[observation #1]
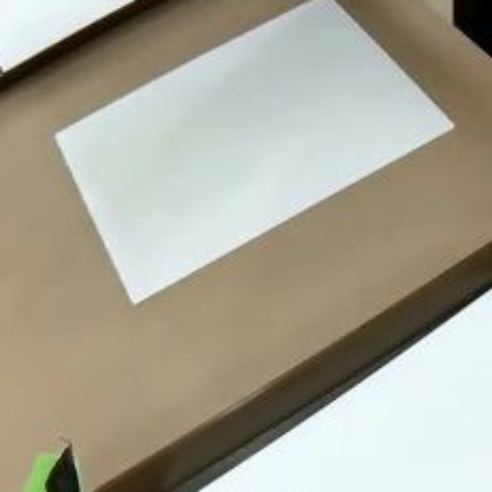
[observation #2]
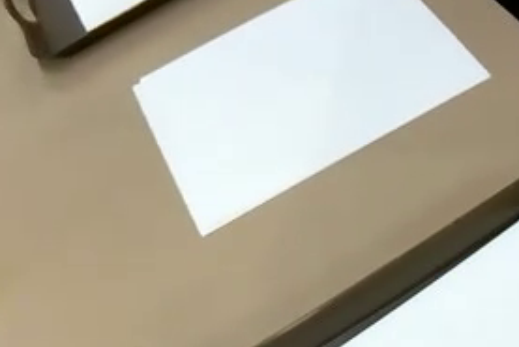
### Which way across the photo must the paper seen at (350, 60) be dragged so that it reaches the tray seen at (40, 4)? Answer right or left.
Left

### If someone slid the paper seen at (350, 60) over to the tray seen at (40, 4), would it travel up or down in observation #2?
Up

